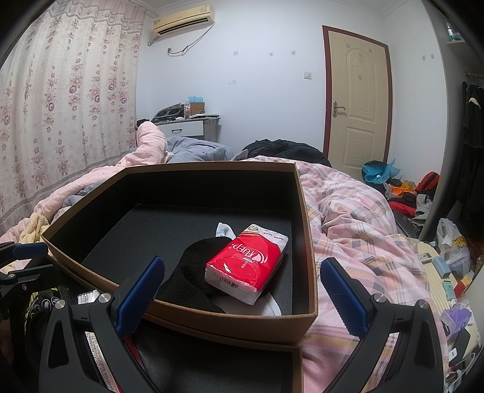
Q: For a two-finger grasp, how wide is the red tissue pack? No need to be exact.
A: 5 cm
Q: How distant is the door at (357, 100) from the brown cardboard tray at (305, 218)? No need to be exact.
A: 214 cm
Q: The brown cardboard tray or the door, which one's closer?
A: The brown cardboard tray
